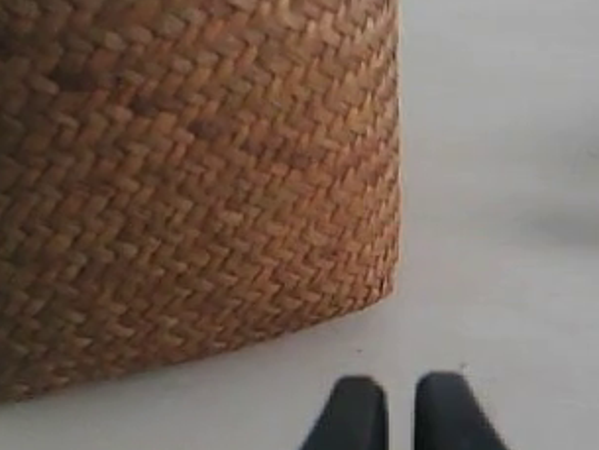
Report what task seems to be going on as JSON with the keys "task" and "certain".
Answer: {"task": "possibly approaching or handling a woven container", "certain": false}
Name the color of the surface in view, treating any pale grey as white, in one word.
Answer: White
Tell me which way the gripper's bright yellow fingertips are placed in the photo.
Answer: The gripper's fingertips are at the bottom of the photo, but they are dark, not bright yellow.
Quick one: depth of the wastebasket at 99,128, in m? No need to be exact. Return JSON.
Answer: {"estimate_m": 0.27}
